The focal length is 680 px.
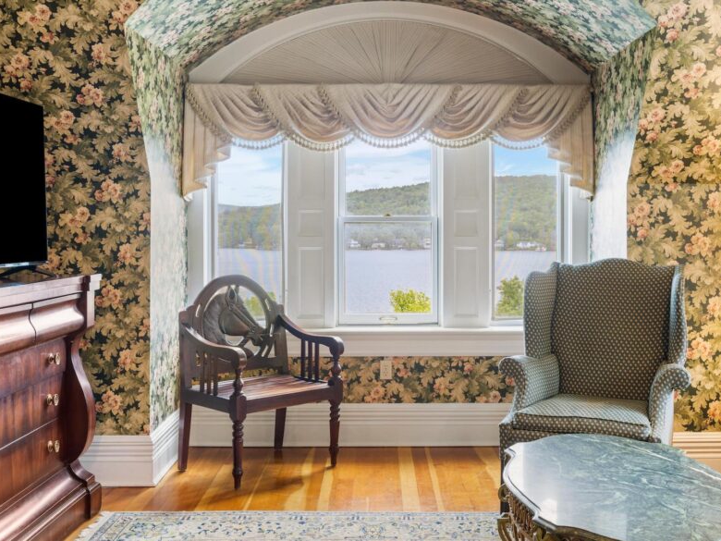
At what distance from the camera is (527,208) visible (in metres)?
4.17

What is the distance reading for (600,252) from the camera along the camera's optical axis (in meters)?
3.88

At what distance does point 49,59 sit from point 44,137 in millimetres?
352

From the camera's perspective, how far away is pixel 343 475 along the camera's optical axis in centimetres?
352

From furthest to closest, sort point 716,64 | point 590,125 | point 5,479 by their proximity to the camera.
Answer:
1. point 590,125
2. point 716,64
3. point 5,479

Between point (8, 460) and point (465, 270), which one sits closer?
point (8, 460)

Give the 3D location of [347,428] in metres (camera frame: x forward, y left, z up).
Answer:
(4.06, 0.08, -0.94)

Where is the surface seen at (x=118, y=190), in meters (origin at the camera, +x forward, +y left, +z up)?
(3.34, 1.16, 0.38)

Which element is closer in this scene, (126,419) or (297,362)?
(126,419)

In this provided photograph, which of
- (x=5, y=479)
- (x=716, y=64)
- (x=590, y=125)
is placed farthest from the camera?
(x=590, y=125)

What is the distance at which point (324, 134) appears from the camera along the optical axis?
3917 mm

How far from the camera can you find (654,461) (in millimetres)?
2181

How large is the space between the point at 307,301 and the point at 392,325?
539 mm

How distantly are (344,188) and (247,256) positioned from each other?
72cm

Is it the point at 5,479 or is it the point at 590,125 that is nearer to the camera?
the point at 5,479

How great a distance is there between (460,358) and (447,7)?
2051mm

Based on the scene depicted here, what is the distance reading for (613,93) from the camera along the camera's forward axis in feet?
11.9

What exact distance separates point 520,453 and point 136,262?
2.07 meters

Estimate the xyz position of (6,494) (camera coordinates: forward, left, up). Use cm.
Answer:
(254, 128, -81)

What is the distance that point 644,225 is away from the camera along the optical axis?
133 inches

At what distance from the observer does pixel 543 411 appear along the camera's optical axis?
283 centimetres

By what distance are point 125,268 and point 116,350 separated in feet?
1.33

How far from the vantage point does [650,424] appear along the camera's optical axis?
2758 mm
